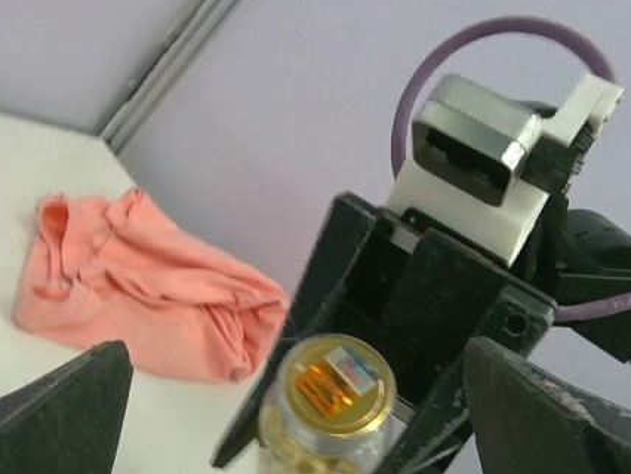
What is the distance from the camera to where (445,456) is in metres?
0.240

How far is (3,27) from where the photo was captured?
2.336ft

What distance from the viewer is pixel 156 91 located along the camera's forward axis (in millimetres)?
919

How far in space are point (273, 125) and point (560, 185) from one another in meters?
0.673

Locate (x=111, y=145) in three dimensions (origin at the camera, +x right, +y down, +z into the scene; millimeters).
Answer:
(-333, -148, 948)

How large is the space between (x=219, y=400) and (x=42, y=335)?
0.690 ft

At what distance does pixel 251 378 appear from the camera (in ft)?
2.345

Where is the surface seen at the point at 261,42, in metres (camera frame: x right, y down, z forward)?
(-0.080, -0.285, 0.867)

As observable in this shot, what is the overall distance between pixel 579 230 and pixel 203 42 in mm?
722

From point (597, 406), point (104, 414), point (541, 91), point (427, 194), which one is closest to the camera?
point (597, 406)

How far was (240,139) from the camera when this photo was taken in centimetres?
87.7

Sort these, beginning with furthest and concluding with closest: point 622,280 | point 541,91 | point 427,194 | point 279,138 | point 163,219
1. point 279,138
2. point 163,219
3. point 541,91
4. point 622,280
5. point 427,194

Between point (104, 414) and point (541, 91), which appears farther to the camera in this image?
point (541, 91)

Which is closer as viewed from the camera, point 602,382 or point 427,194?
point 427,194

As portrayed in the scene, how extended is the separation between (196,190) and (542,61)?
1.697 ft

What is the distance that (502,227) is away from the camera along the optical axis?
0.770 feet

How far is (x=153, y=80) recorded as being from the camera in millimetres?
916

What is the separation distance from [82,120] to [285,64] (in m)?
0.339

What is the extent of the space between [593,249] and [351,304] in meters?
0.137

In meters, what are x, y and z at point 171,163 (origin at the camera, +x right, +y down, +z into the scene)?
(-0.231, -0.116, 0.928)

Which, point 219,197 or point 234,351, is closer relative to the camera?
point 234,351

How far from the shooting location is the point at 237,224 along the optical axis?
2.870 ft

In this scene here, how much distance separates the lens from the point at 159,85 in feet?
3.006
